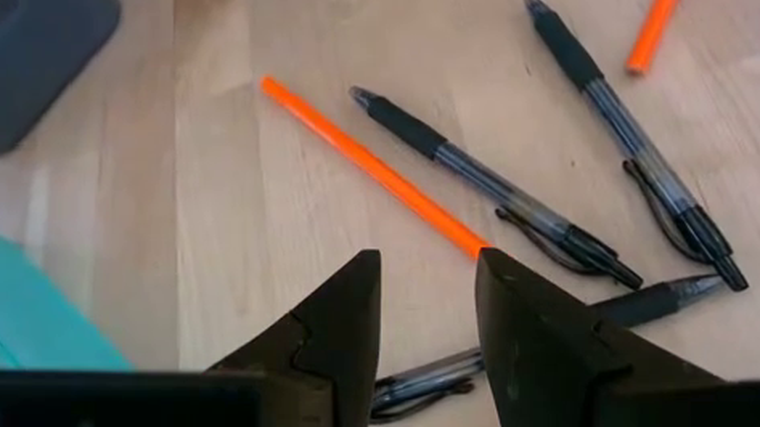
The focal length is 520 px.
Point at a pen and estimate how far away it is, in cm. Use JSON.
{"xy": [694, 235], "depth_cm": 17.4}
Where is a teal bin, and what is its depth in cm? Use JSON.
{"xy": [10, 321], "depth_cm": 19.1}
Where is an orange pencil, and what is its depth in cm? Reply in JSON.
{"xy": [638, 65], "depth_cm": 20.3}
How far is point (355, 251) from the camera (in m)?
0.217
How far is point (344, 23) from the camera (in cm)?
26.5
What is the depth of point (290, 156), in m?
0.245
